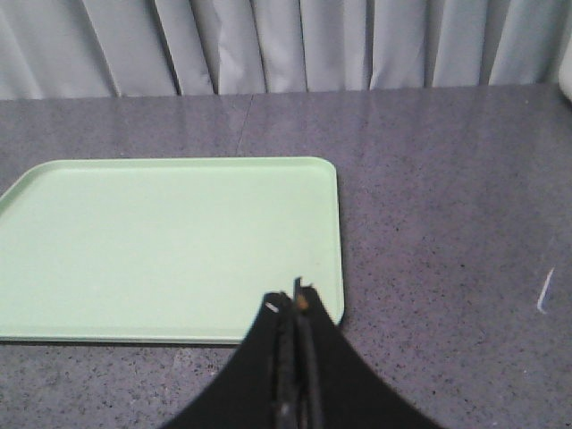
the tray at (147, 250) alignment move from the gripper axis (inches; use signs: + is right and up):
-5.3, -4.7
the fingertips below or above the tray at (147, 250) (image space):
below
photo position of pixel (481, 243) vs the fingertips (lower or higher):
higher
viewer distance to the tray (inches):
16.8
